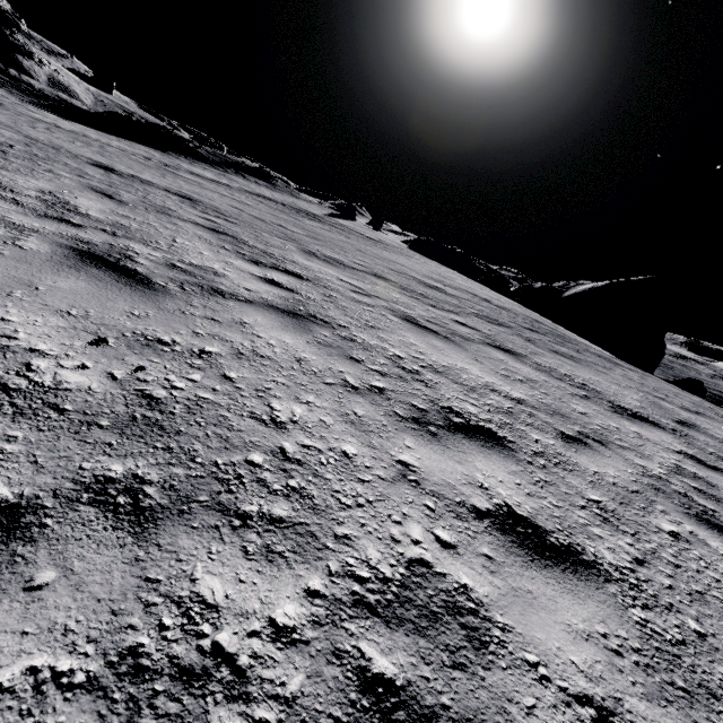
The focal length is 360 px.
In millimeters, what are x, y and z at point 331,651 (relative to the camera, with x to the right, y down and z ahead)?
(-89, 865, 1079)

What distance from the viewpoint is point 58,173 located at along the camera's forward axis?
637cm

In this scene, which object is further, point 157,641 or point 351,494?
point 351,494

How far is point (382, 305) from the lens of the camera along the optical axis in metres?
6.18

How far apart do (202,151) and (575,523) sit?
42851mm

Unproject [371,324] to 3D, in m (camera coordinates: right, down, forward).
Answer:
(0.13, -0.48, 4.73)

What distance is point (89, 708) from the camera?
80cm

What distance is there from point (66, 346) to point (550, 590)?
271 cm

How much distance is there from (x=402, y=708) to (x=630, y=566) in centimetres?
170

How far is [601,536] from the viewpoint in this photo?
217cm

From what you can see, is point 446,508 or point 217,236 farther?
point 217,236

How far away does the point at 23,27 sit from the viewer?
54.3 metres

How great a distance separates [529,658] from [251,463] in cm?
131

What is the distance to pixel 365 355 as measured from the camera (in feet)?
11.7

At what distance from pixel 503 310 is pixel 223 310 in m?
12.2

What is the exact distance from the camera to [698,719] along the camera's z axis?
1.31 meters

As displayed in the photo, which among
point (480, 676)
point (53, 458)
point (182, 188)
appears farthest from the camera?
point (182, 188)

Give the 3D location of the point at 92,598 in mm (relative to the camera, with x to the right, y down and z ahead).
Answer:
(-734, 645, 985)

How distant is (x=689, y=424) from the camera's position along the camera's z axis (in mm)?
6223

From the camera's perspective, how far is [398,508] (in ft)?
5.72

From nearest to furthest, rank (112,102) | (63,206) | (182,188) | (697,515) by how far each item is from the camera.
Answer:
1. (697,515)
2. (63,206)
3. (182,188)
4. (112,102)

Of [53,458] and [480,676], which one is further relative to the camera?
[53,458]

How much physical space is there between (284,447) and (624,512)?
2.44 m
